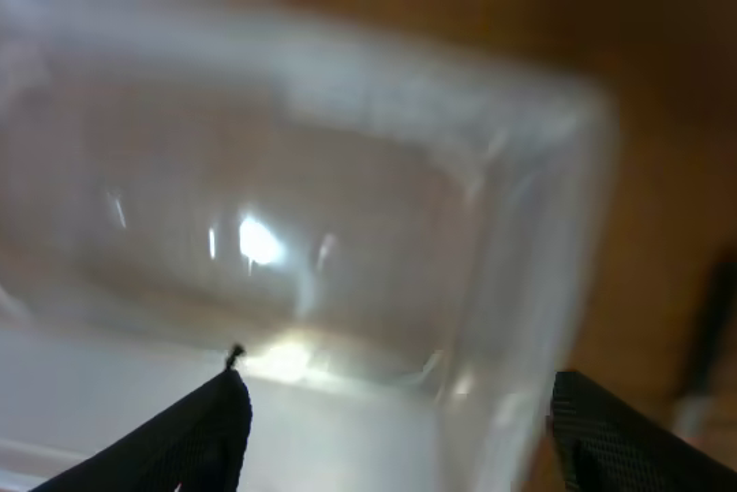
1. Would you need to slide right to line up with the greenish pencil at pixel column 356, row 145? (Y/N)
There isn't a greenish pencil in this view.
